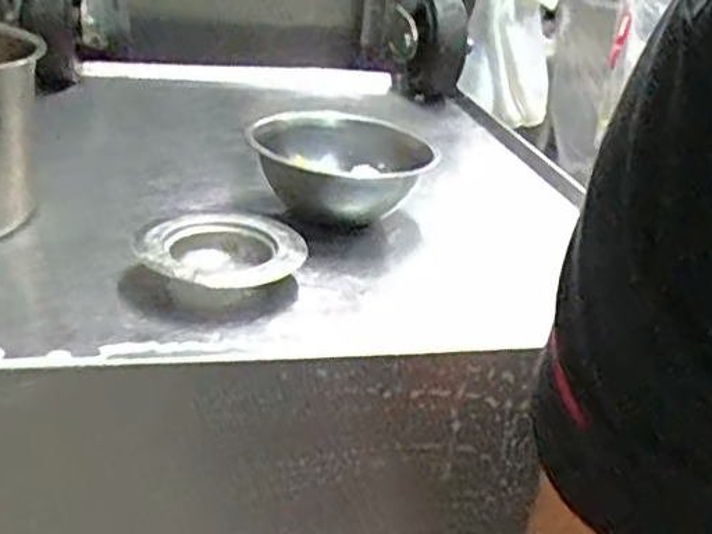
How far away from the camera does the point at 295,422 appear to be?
18.94 inches

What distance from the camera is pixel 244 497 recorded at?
1.627ft

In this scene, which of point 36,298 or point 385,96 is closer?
point 36,298

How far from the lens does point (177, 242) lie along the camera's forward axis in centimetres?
54.0

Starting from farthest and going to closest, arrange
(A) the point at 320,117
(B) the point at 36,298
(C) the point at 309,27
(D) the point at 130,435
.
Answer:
1. (C) the point at 309,27
2. (A) the point at 320,117
3. (B) the point at 36,298
4. (D) the point at 130,435

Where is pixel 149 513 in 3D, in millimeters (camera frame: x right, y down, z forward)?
(-123, 147, 480)

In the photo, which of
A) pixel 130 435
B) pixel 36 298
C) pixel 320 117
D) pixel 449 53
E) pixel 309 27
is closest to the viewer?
pixel 130 435

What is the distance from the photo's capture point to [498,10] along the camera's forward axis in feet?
3.973

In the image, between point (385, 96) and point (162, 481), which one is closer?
point (162, 481)

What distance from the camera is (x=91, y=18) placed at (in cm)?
94.5

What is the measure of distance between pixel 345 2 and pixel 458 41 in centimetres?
25.5

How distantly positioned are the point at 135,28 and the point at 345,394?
79.8 centimetres

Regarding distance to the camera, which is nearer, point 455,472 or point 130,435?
point 130,435

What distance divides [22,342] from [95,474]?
8.5 cm

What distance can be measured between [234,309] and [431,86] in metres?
0.590

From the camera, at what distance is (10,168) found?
1.872ft

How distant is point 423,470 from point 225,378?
0.514 feet

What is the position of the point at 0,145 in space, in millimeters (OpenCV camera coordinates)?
(-240, -82, 546)

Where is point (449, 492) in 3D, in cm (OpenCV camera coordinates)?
(6.5, 15.5, 54.8)

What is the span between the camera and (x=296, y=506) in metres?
0.514

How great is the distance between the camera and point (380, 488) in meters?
0.528

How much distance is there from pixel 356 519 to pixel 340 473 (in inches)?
1.80

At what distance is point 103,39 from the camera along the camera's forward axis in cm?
103.0
